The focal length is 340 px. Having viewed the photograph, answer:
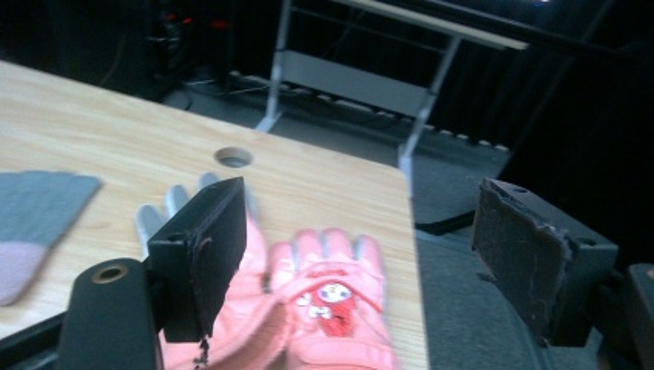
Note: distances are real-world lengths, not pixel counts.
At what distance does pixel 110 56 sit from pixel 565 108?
68.12 inches

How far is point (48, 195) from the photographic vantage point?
322 mm

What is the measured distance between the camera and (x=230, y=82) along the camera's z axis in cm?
197.6

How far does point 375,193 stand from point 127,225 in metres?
0.299

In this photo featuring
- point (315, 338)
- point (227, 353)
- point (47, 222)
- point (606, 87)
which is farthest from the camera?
point (606, 87)

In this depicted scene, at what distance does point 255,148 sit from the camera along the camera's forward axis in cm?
48.4

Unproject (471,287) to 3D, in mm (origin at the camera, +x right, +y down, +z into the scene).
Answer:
(524, 373, 1210)

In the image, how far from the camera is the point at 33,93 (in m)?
0.468

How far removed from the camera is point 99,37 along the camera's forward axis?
130.4 cm

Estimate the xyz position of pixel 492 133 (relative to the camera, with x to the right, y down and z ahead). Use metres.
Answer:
(1.080, -0.333, 2.170)

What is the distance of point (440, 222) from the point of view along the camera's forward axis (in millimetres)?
1359

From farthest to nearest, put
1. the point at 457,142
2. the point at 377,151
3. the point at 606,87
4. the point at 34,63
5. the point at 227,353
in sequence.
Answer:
the point at 457,142 → the point at 377,151 → the point at 34,63 → the point at 606,87 → the point at 227,353

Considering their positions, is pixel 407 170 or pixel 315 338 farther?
pixel 407 170

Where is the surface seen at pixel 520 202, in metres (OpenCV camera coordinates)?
(0.048, 0.004, 0.083)

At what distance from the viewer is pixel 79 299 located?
54mm

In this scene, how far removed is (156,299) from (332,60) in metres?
1.701

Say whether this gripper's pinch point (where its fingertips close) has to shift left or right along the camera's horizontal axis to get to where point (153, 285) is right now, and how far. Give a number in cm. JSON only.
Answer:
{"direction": "left", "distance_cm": 4.2}

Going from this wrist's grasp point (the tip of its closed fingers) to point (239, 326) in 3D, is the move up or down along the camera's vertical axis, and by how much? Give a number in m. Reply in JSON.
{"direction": "down", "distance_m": 0.087}

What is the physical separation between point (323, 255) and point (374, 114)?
1960 millimetres

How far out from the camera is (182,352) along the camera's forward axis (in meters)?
0.208

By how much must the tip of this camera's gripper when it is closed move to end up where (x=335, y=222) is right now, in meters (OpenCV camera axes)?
(0.002, 0.039, 0.287)

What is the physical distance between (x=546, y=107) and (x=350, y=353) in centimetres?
128.8

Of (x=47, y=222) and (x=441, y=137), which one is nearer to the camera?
(x=47, y=222)

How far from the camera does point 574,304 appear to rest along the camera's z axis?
0.068 m

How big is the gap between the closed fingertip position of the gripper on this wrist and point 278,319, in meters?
0.160

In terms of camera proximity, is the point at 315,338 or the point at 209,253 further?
the point at 315,338

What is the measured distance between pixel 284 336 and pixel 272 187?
0.215 metres
